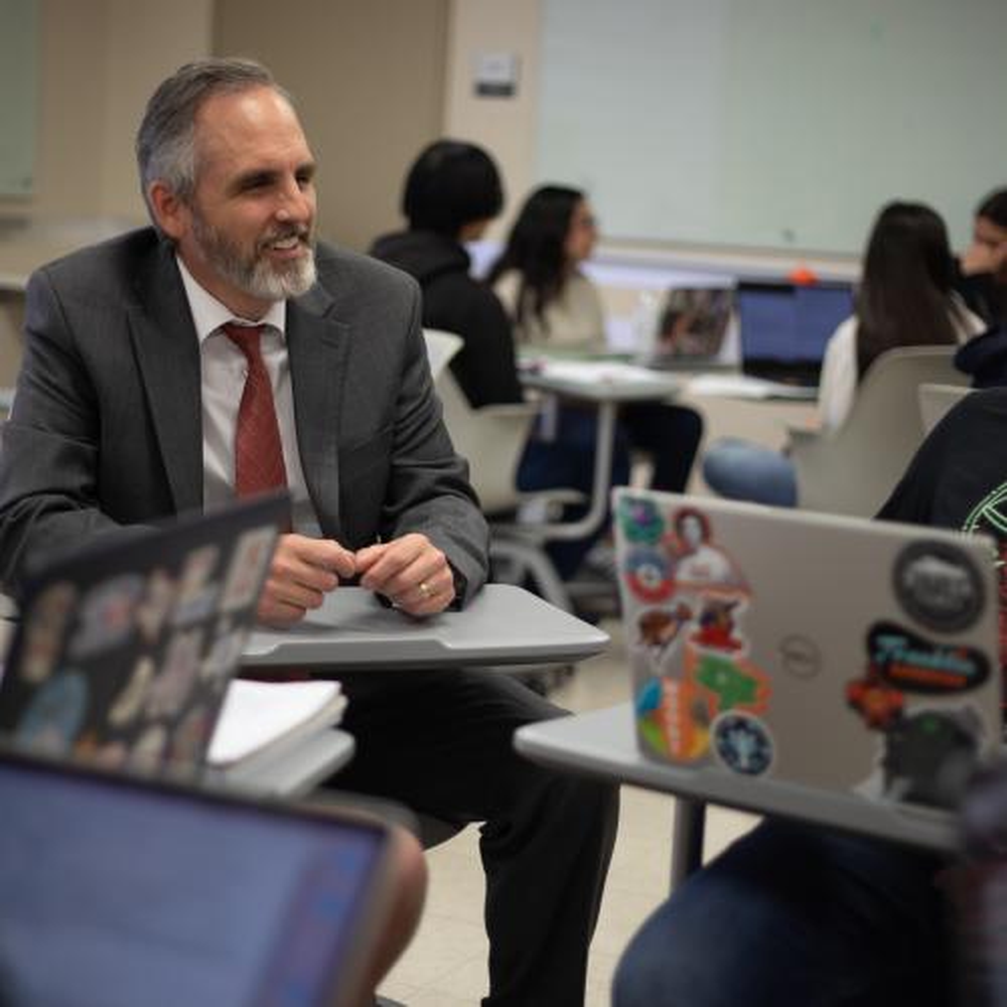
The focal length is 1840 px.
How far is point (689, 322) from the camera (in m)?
5.988
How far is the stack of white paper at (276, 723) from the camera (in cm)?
147.9
